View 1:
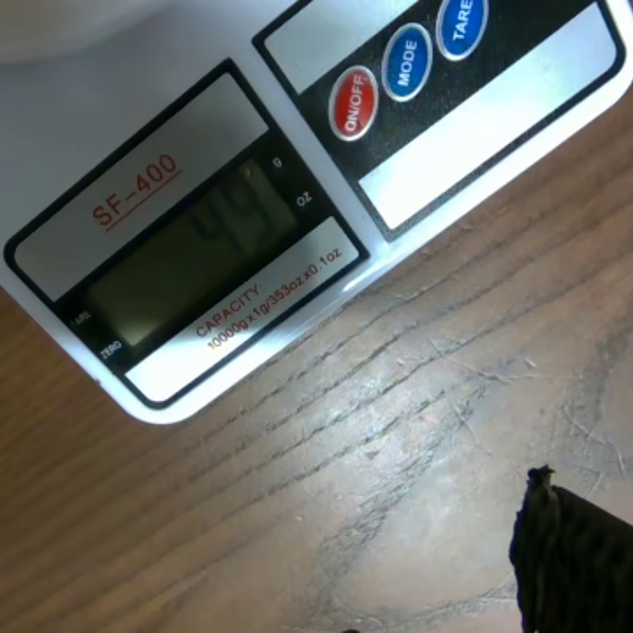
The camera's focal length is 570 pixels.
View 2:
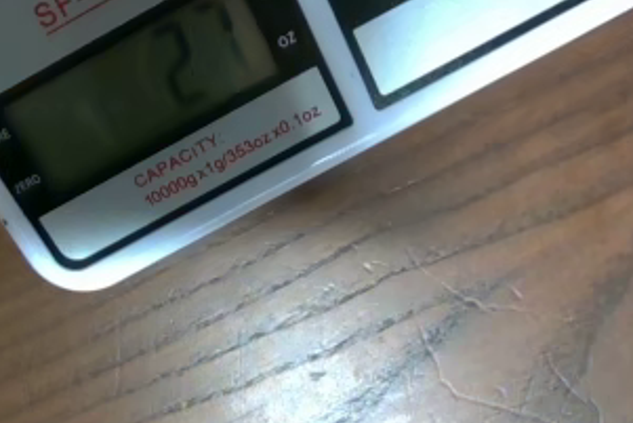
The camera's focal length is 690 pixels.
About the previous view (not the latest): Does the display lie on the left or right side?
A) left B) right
A
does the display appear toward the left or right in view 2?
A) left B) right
A
